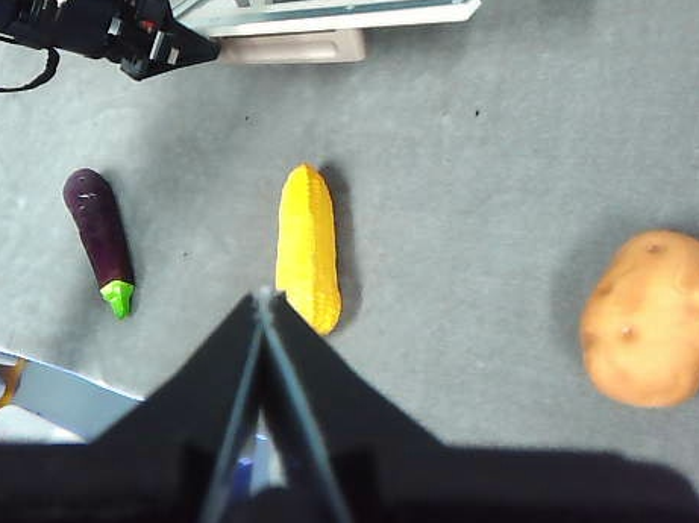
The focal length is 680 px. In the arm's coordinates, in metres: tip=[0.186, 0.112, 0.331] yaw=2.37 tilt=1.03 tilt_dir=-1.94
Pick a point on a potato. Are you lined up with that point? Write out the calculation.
Potato: pixel (657, 319)
Going straight down, the gripper lands at: (590, 488)
Gap right in the picture ≈ 0.056 m
Gap up in the picture ≈ 0.067 m
Picture right, in the arm's axes = (cos(yaw), sin(yaw)) = (cos(2.37), sin(2.37)) = (-0.717, 0.697)
Picture up, in the arm's axes = (-sin(yaw), cos(yaw)) = (-0.697, -0.717)
Move = gap right * picture right + gap up * picture up = 0.056 * (-0.717, 0.697) + 0.067 * (-0.697, -0.717) = (-0.087, -0.009) m
Target = tip + move = (0.186, 0.112) + (-0.087, -0.009) = (0.099, 0.103) m
Length of the move = sqrt((-0.087)^2 + (-0.009)^2) = 0.087 m
Lined up (within 0.02 m)? 0.087 >= 0.02, so no
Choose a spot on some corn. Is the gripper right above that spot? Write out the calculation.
Corn: pixel (307, 278)
Going straight down, the gripper lands at: (590, 488)
Gap right in the picture ≈ -0.148 m
Gap up in the picture ≈ 0.136 m
Picture right, in the arm's axes = (cos(yaw), sin(yaw)) = (cos(2.37), sin(2.37)) = (-0.717, 0.697)
Picture up, in the arm's axes = (-sin(yaw), cos(yaw)) = (-0.697, -0.717)
Move = gap right * picture right + gap up * picture up = -0.148 * (-0.717, 0.697) + 0.136 * (-0.697, -0.717) = (0.011, -0.201) m
Target = tip + move = (0.186, 0.112) + (0.011, -0.201) = (0.197, -0.089) m
Length of the move = sqrt(0.011^2 + (-0.201)^2) = 0.201 m
Lined up (within 0.02 m)? 0.201 >= 0.02, so no
